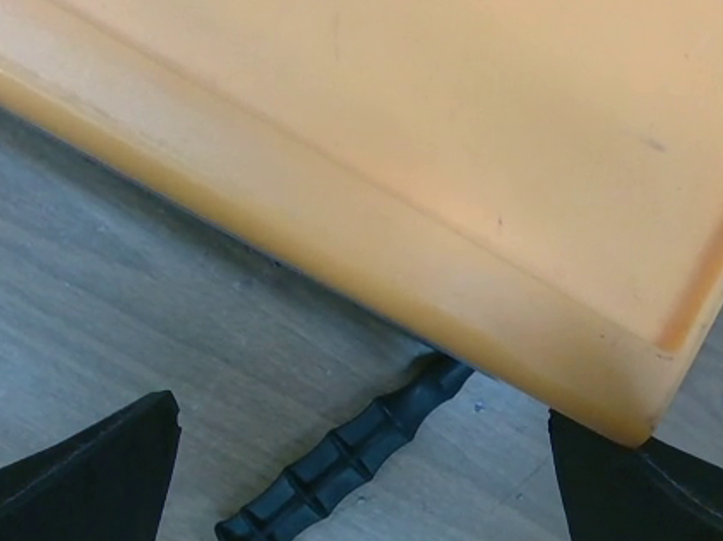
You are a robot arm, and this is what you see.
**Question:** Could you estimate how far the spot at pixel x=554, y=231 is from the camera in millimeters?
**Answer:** 98

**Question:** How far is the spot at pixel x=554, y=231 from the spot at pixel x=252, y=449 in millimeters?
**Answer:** 170

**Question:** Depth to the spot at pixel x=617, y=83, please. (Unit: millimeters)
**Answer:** 99

